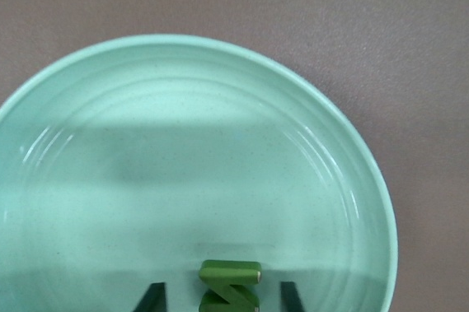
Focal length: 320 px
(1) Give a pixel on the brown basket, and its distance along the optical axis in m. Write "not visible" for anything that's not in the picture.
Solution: not visible
